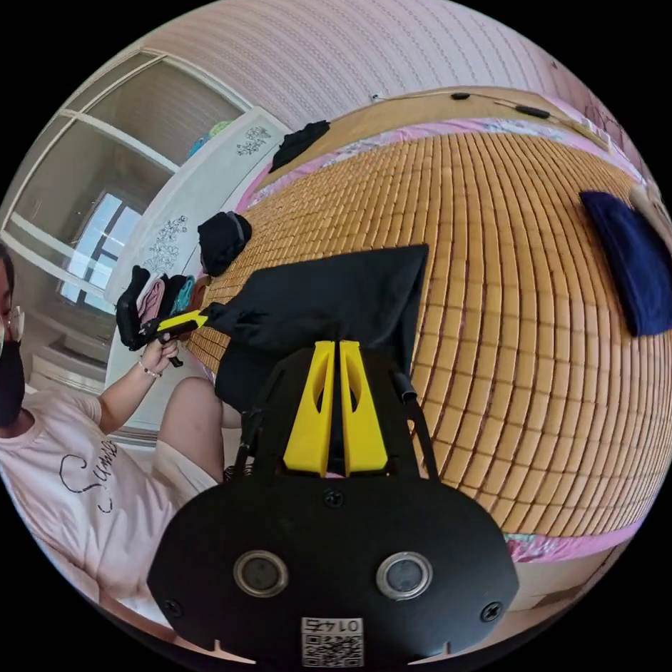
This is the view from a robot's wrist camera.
How far is pixel x=454, y=217 to pixel x=424, y=176 in millimeters? A rough figure will do.
201 millimeters.
What is the depth value of pixel x=454, y=217 in millimeters? A rough figure will do.
320 millimeters.
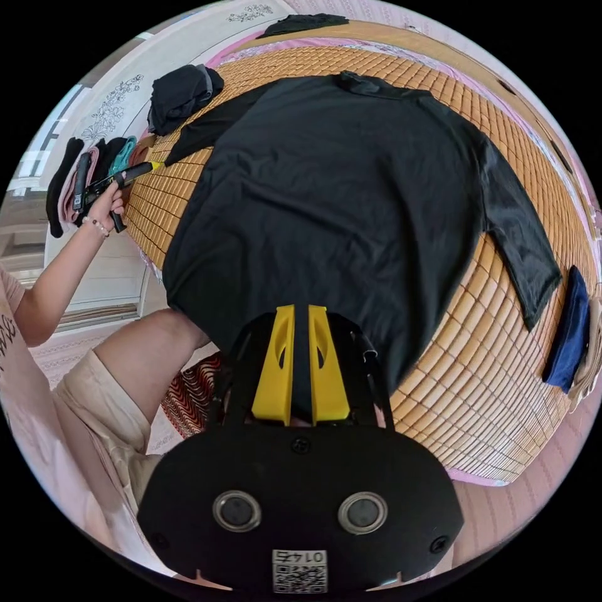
How far is pixel x=406, y=245 to pixel x=216, y=172 in millimeters? A rough figure will do.
385 millimeters.
What is the depth value of pixel x=248, y=458 in millimeters? A rough figure will do.
39 millimeters.
